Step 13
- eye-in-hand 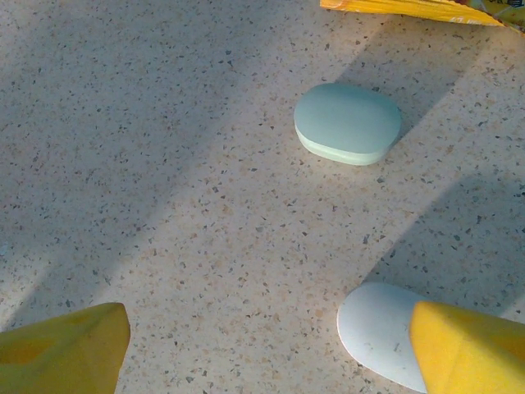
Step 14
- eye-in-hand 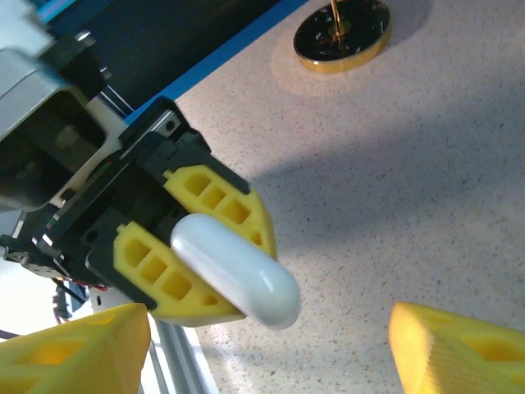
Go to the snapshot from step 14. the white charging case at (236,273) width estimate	0.8 inches
